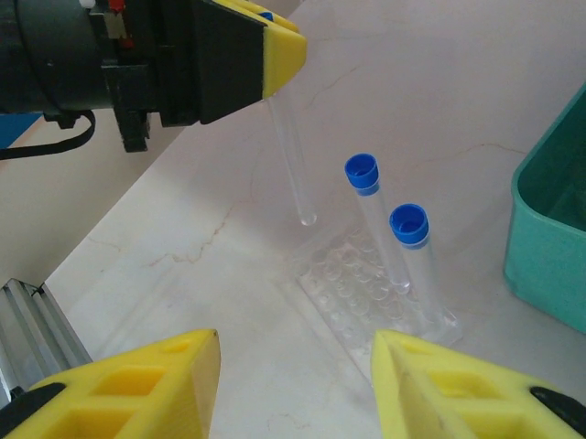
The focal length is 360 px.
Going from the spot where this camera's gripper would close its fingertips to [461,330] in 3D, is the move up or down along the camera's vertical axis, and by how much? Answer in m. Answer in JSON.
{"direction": "down", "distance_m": 0.050}

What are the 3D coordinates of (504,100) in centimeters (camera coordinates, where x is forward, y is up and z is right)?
(36.3, 12.2, 21.7)

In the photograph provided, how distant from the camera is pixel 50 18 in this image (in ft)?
0.50

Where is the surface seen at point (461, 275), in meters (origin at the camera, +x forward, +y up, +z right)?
(0.290, -0.046, 0.138)

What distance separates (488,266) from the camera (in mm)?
286

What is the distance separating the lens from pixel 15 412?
2.23 inches

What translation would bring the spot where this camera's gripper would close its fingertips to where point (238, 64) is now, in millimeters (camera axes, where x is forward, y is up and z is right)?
(80, 109, -27)

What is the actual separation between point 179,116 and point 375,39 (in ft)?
1.33

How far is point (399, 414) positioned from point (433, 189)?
30.0cm

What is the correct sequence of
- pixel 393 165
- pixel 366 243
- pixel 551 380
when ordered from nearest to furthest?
pixel 551 380
pixel 366 243
pixel 393 165

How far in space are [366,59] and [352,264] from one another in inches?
11.78

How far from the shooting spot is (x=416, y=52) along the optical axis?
45.0cm

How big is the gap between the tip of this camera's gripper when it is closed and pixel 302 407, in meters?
0.22

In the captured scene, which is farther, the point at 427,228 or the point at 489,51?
the point at 489,51

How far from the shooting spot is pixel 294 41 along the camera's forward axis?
0.612 feet

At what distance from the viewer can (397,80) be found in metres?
0.44

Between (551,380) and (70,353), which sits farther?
(70,353)

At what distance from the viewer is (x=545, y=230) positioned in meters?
0.17

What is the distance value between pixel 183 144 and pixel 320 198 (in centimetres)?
26.3

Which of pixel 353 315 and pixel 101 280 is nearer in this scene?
pixel 353 315

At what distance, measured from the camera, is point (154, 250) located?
1.462ft

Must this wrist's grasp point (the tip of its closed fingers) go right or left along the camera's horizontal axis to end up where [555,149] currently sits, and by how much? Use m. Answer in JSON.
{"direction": "right", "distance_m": 0.154}

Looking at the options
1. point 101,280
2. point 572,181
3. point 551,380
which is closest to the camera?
point 551,380

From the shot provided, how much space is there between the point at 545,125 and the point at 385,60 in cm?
21.3

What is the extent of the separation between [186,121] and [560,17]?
17.18 inches

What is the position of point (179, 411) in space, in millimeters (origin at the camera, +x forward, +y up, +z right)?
(66, -35, -20)

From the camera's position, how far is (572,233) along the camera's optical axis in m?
0.16
